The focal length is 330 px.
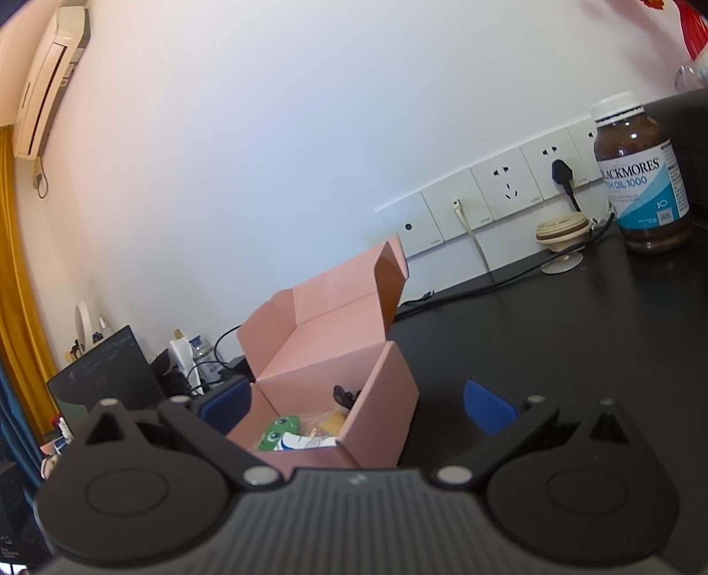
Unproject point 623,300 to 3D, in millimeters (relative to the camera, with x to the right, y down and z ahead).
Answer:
(229, -1, 212)

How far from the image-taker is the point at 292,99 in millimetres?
491

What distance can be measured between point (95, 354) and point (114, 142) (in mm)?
624

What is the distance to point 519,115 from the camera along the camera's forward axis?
37.5 cm

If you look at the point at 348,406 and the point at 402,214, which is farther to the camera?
the point at 402,214

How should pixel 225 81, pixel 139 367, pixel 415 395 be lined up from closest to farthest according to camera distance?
1. pixel 415 395
2. pixel 225 81
3. pixel 139 367

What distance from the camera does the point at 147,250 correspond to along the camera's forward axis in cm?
77.8

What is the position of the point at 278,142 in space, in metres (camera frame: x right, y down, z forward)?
(-0.140, -0.289, 0.531)

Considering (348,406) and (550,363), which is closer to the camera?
(550,363)

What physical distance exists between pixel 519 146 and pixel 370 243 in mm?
286

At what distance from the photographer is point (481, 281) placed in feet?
1.481

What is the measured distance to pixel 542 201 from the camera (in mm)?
404

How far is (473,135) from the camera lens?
415 millimetres

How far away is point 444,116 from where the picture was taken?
419mm

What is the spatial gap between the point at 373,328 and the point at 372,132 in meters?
0.342

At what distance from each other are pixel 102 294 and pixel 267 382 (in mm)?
1118

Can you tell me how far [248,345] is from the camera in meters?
0.340

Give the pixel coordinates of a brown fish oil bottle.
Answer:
(642,177)
